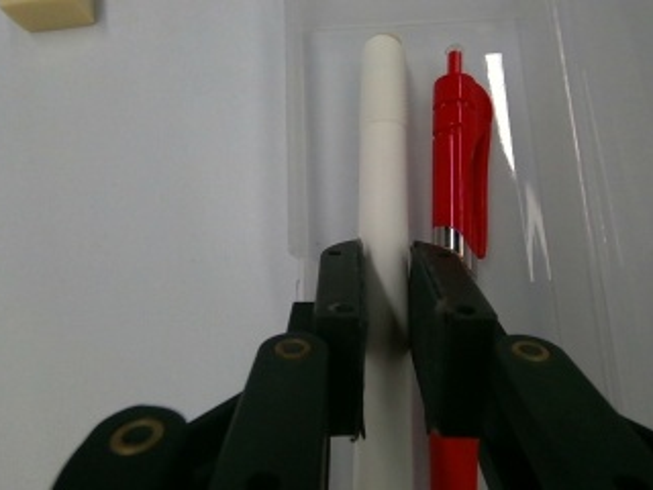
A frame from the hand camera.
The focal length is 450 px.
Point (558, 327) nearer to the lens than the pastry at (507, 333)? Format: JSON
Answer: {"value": null}
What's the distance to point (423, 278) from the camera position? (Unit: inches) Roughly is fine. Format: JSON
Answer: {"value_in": 3}
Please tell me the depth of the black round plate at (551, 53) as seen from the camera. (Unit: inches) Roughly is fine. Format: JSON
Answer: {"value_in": null}
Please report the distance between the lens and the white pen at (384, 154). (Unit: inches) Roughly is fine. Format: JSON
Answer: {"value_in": 4}
